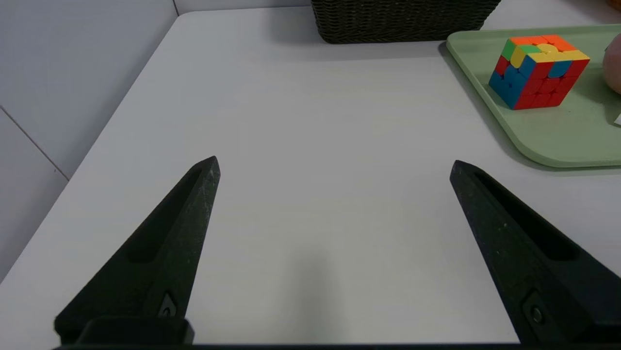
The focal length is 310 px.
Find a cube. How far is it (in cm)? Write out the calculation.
Location: (537, 70)
Edges: (509, 109), (559, 35)
Apparent size = √((559 - 509)² + (109 - 35)²) = 89 px
Real size ≈ 9.1 cm
Depth = focal length · real size / apparent size = 310 · 9.1 / 89 = 31.7 cm
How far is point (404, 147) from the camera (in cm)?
30.7
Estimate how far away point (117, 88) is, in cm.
39.3
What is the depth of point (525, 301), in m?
0.080
